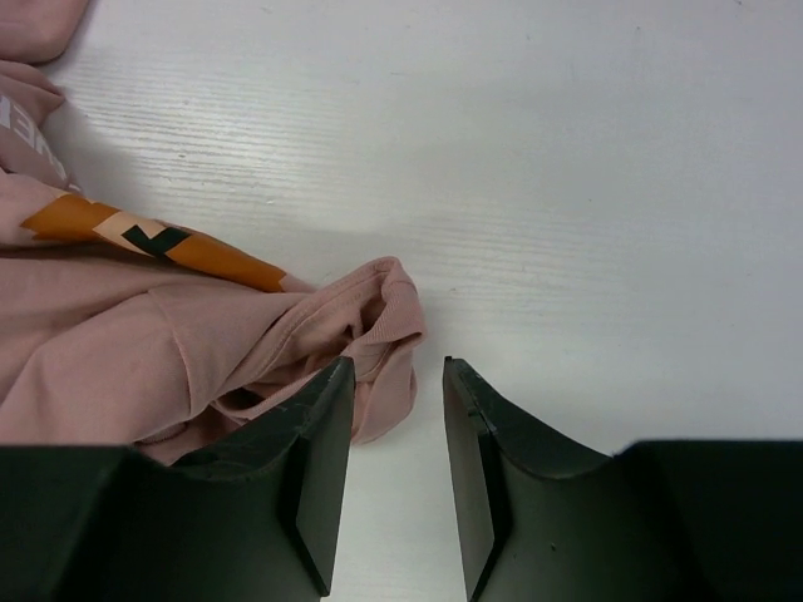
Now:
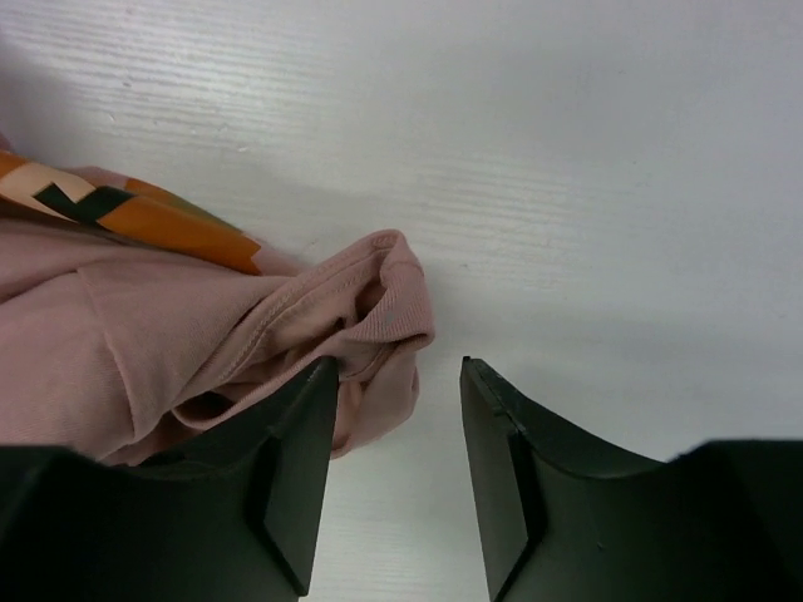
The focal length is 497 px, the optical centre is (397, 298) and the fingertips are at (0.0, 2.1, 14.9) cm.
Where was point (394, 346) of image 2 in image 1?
[394, 347]
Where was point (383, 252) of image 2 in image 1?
[383, 275]
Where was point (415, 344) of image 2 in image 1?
[409, 346]
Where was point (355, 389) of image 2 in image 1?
[364, 388]
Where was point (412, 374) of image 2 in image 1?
[409, 373]
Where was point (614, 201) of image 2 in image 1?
[576, 232]
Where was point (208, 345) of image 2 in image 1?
[247, 343]
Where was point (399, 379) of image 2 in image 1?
[399, 377]
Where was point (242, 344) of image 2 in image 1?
[273, 345]
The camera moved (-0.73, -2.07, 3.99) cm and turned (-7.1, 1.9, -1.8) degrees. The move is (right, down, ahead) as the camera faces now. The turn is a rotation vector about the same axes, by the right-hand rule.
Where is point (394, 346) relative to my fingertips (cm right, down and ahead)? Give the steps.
In image 1: (394, 347)
Lens distortion: small
With the camera's turn undone = (394, 347) rotated by (7.1, -1.9, 1.8) degrees = (377, 285)
Shift in y = 285 − 346 = -61 px
Pixels from centre = 285 − 298 = -13 px
Depth = (focal length × move down − pixels from centre × move ahead) / shift = (497 × (-2.07) − (-13) × 3.99) / (-61) = (-1028.79 − (-51.87)) / (-61) = -976.92 / (-61) = 16.0 cm
Right of the camera = (x − centre x) × depth / focal length = (394 − 397) × 16.0 / 497 = -0.1 cm
Down from the camera = (y − centre y) × depth / focal length = (346 − 298) × 16.0 / 497 = 1.5 cm
Offset = (right, down, depth) − fingertips = (-0.1, 1.5, 16.0) − (0.0, 2.1, 14.9) = (-0.1, -0.6, 1.1) cm
Would closing now pinch that exact spot? maybe
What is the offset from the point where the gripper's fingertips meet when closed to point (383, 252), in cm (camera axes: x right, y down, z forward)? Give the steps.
In image 1: (383, 275)
Lens distortion: small
With the camera's turn undone = (383, 275) rotated by (7.1, -1.9, 1.8) degrees = (368, 212)
Shift in y = 212 − 252 = -40 px
Pixels from centre = 212 − 298 = -86 px
Depth = (focal length × move down − pixels from centre × move ahead) / shift = (497 × (-2.07) − (-86) × 3.99) / (-40) = (-1028.79 − (-343.14)) / (-40) = -685.65 / (-40) = 17.1 cm
Right of the camera = (x − centre x) × depth / focal length = (383 − 397) × 17.1 / 497 = -0.5 cm
Down from the camera = (y − centre y) × depth / focal length = (252 − 298) × 17.1 / 497 = -1.6 cm
Offset = (right, down, depth) − fingertips = (-0.5, -1.6, 17.1) − (0.0, 2.1, 14.9) = (-0.5, -3.7, 2.2) cm
Would closing now pinch that exact spot? no
